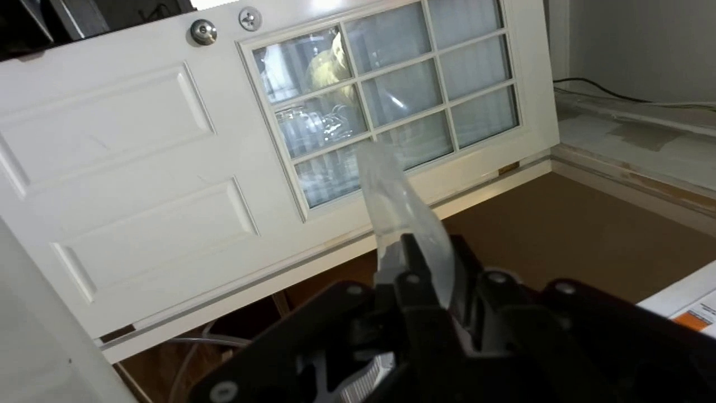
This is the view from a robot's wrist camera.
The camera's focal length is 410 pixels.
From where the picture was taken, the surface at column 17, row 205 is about 1.13 m away.
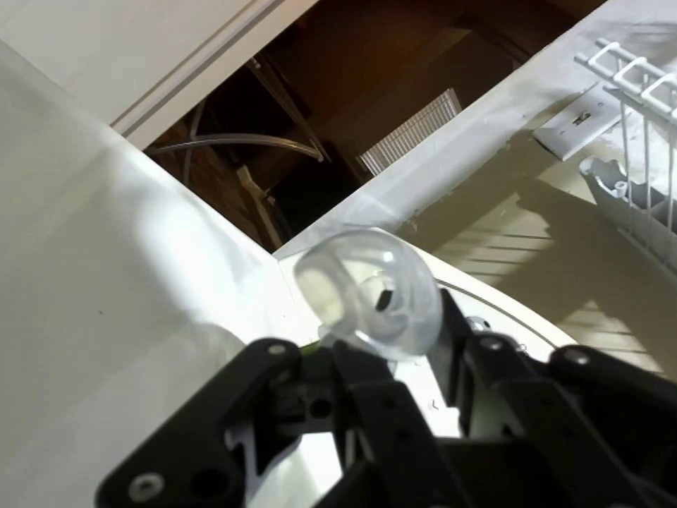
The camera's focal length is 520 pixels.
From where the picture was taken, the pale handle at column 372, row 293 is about 0.16 m away.
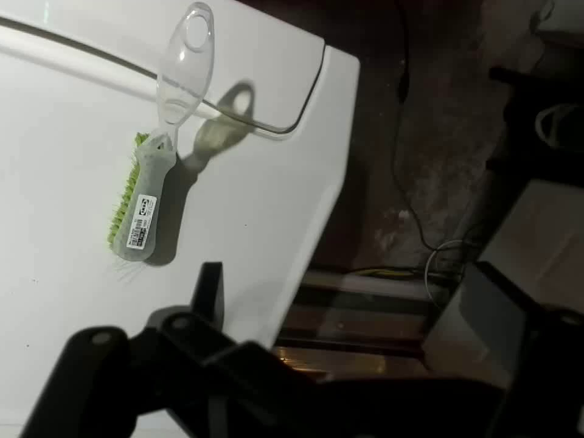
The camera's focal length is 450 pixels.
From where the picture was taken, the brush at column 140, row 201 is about 0.47 m away.
